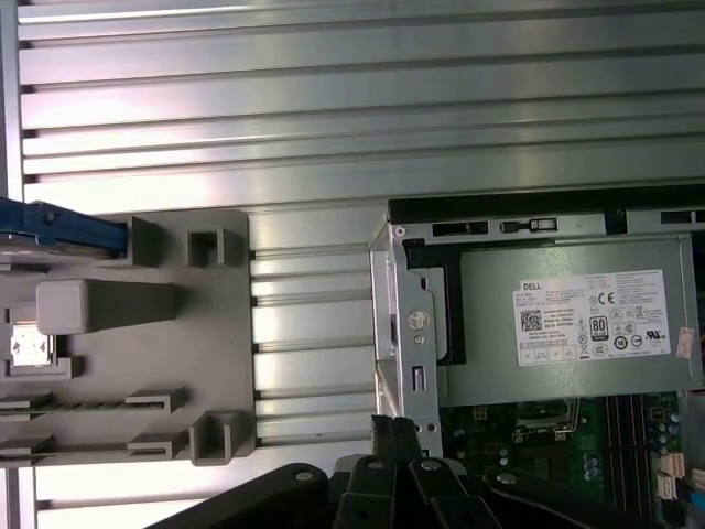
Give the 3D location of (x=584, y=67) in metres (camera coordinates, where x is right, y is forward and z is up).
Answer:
(0.206, 0.383, 0.179)

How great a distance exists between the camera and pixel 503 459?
34.8 cm

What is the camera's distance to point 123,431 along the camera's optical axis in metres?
0.36

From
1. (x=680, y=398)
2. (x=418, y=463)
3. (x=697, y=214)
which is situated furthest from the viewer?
(x=680, y=398)

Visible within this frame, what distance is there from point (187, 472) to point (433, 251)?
30.0cm

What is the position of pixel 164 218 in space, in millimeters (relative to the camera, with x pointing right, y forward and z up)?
(-160, 371, 44)

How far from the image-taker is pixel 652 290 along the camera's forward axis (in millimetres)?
217

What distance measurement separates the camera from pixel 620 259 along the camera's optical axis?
0.712ft

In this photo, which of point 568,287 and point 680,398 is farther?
point 680,398

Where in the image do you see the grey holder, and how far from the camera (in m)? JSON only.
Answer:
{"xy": [210, 332], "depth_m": 0.367}

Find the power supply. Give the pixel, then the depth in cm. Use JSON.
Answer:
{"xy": [573, 332], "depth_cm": 21.6}

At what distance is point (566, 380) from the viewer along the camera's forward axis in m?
0.21

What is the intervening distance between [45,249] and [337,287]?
20.8 centimetres

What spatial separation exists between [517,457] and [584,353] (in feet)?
0.57

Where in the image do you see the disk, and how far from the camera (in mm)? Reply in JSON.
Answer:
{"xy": [66, 228], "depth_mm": 262}

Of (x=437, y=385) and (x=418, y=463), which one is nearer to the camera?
(x=418, y=463)

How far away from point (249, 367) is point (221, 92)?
0.786 feet

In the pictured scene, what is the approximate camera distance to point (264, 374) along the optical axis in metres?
0.37

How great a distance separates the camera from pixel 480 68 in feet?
1.25

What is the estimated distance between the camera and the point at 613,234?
20.9 centimetres
